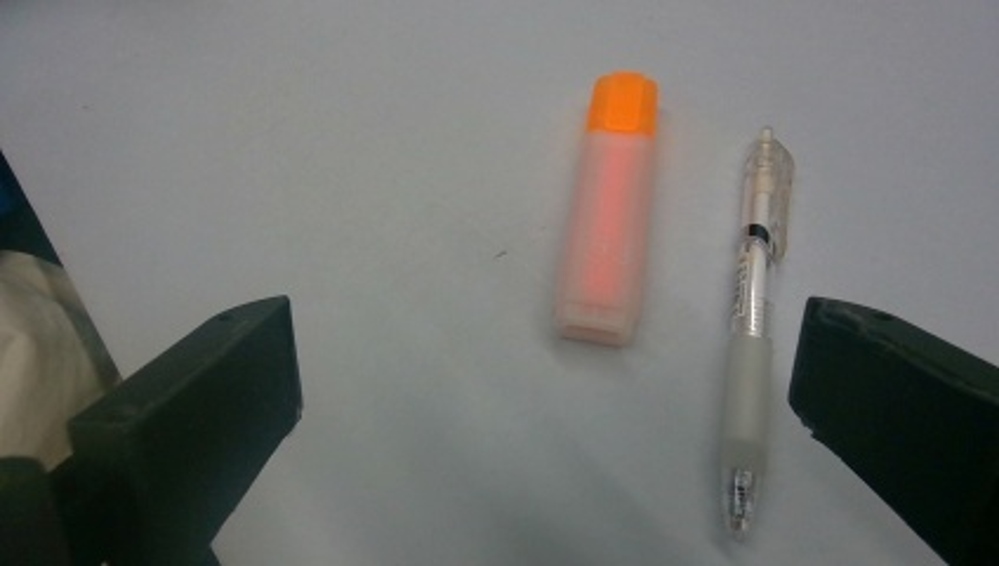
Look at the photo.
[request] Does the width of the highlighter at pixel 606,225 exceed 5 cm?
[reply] No.
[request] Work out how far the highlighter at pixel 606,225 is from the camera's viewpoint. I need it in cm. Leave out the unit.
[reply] 16.4
